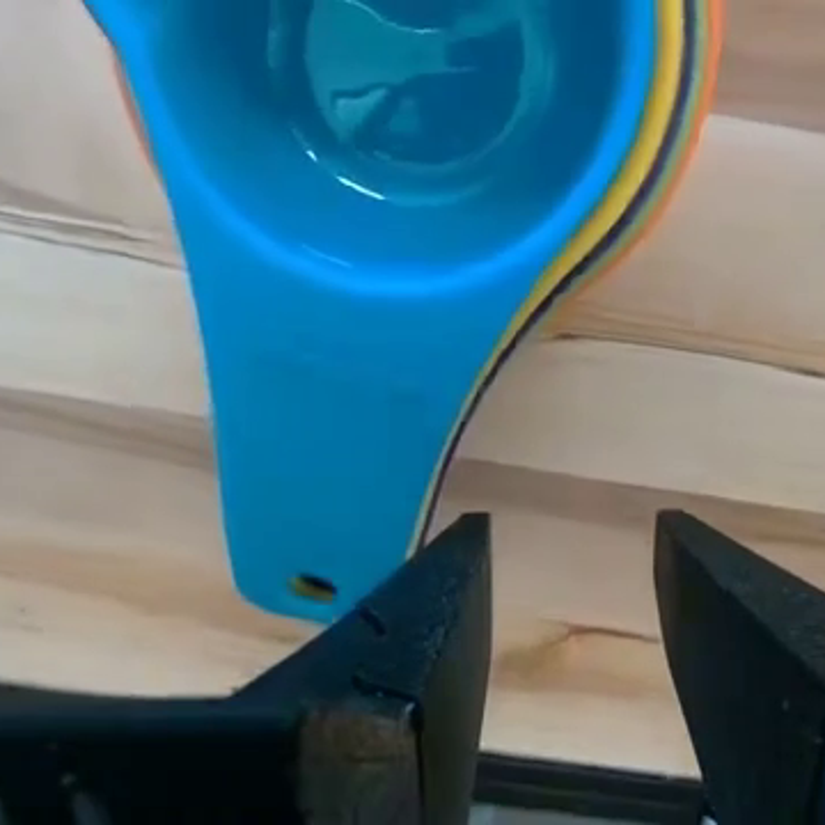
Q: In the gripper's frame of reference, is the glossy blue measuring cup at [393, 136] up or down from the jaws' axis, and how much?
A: 56 mm up
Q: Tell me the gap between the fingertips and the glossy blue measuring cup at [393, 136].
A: roughly 84 mm
